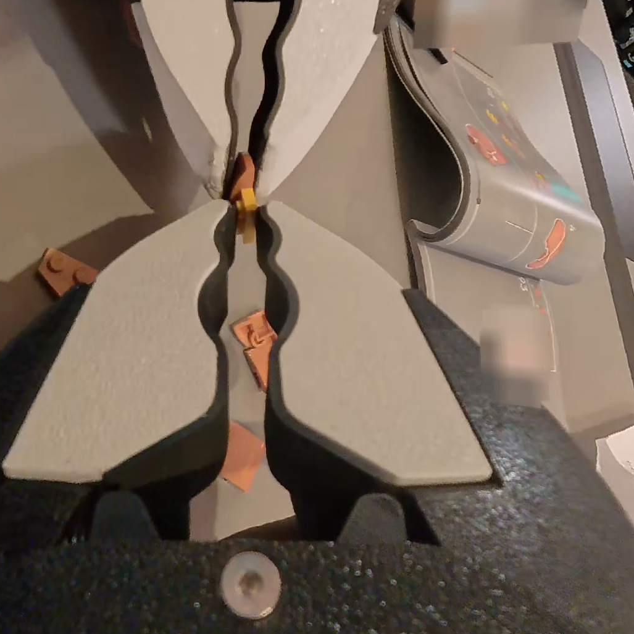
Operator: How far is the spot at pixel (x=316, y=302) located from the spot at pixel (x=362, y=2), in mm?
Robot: About 83 mm apart.
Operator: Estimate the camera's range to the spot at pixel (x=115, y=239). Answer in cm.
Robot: 15.3 cm.
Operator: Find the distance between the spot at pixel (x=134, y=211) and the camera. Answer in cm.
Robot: It's roughly 15.9 cm from the lens.
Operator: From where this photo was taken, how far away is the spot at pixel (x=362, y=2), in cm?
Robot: That's 11.9 cm.
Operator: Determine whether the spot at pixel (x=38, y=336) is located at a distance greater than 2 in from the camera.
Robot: Yes.
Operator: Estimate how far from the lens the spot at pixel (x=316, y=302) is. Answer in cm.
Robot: That's 9.3 cm.
